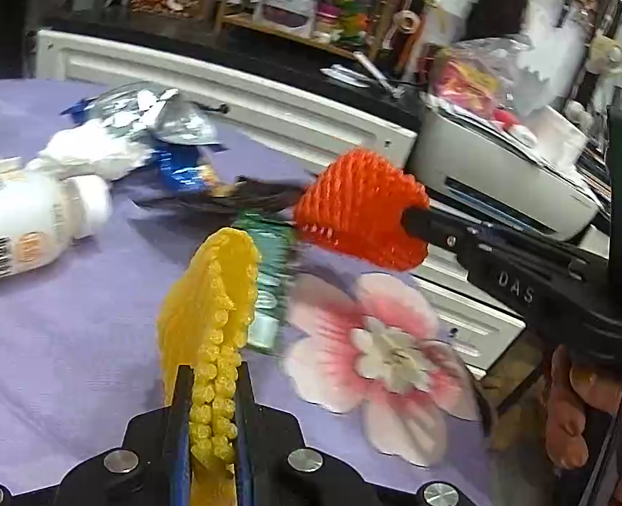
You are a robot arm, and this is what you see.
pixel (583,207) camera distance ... 77 centimetres
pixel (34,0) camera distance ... 102 centimetres
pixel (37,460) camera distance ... 15 centimetres
